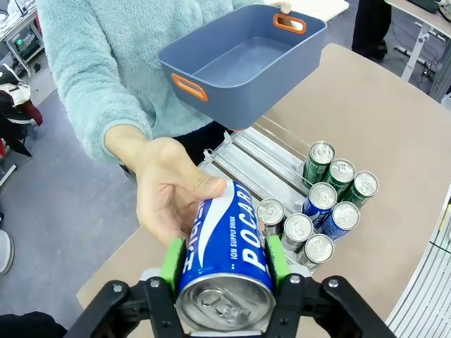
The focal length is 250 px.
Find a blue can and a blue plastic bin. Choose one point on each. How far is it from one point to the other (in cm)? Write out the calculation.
Blue can: pixel (320, 202), depth ~ 42.5 cm
Blue plastic bin: pixel (230, 68), depth ~ 47.9 cm
Difference in the image plane ~ 30.3 cm
Depth difference = 47.9 - 42.5 = 5.4 cm
Straight-line distance = sqrt(difference in the image plane**2 + depth difference**2) = sqrt(30.3**2 + 5.4**2) = 30.8 cm
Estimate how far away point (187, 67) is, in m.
0.47
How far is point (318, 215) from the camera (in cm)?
44.6
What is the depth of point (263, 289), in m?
0.11
